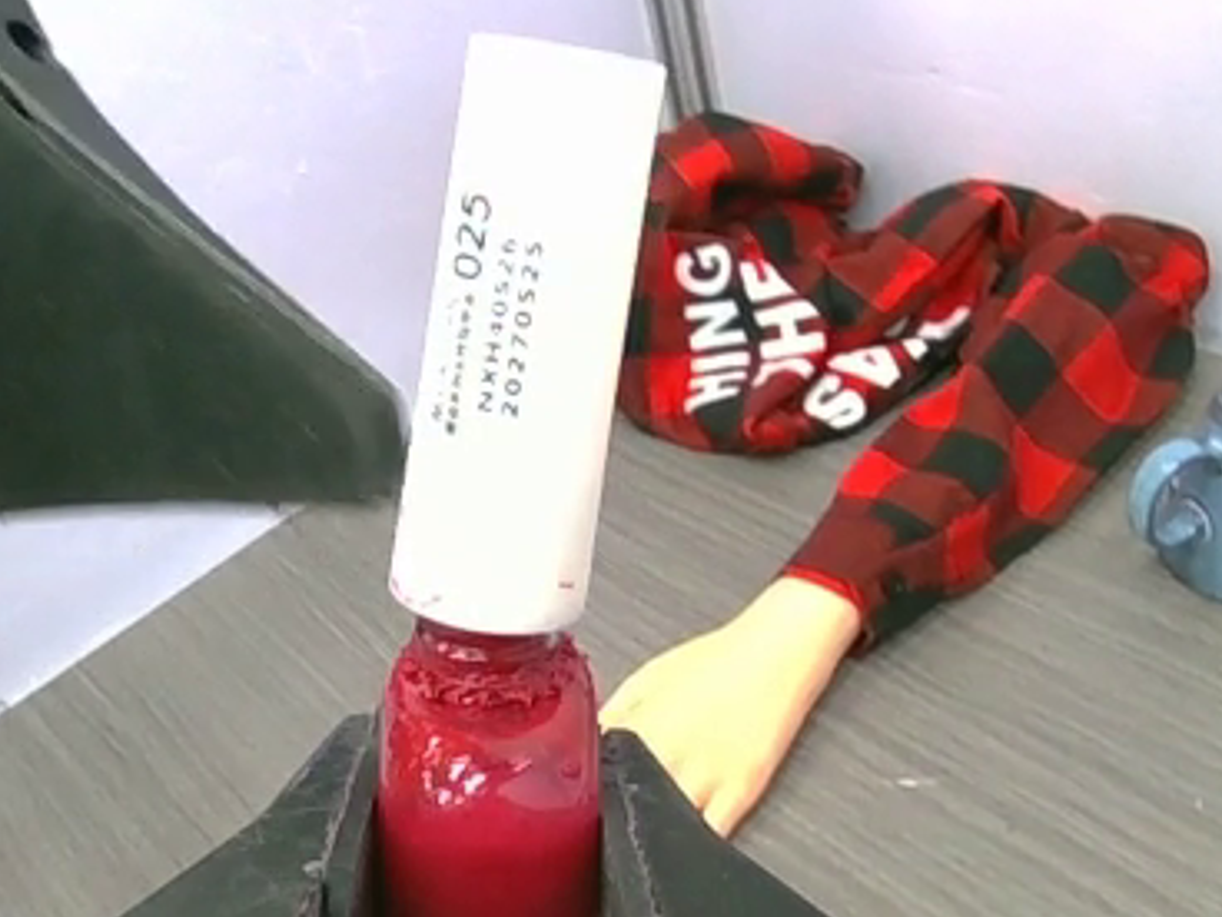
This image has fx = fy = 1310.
Taking its longest dimension, the white cap measures about 4.3 centimeters.
The white cap is approximately 1.4 centimeters in width.
The distance from the camera to the bottle is 10.4 centimeters.
